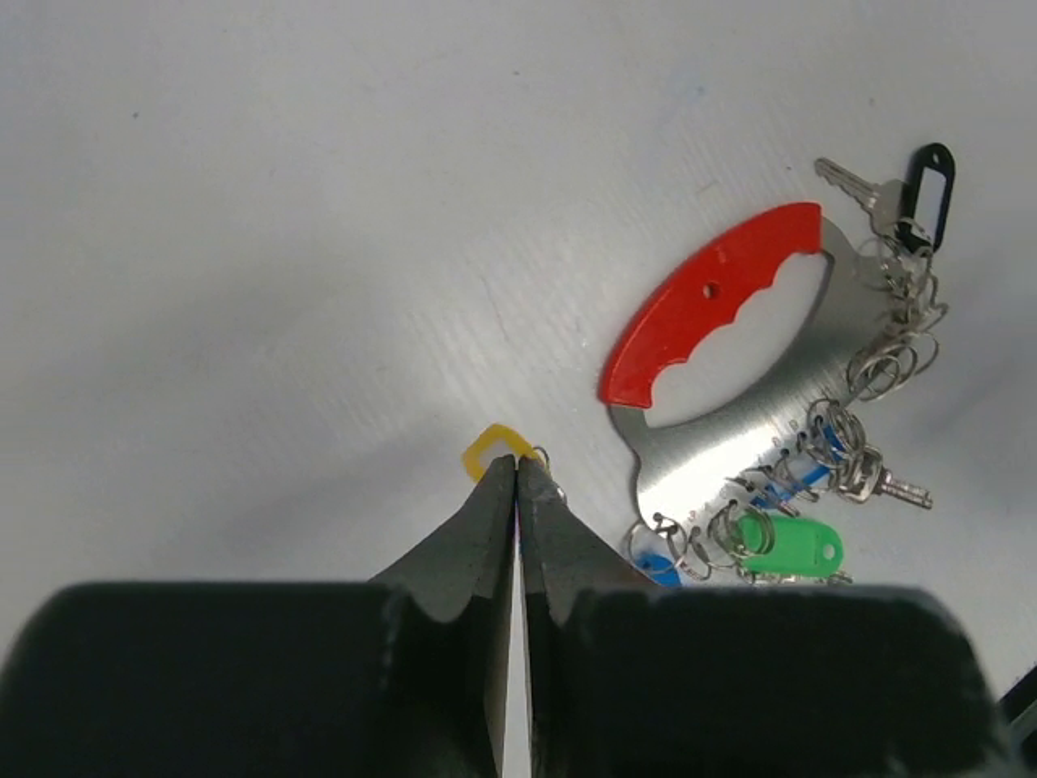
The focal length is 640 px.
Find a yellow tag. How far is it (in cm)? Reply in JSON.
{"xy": [498, 441], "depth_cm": 22.7}
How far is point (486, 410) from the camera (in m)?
0.225
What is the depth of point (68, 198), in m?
0.192
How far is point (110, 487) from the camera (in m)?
0.198
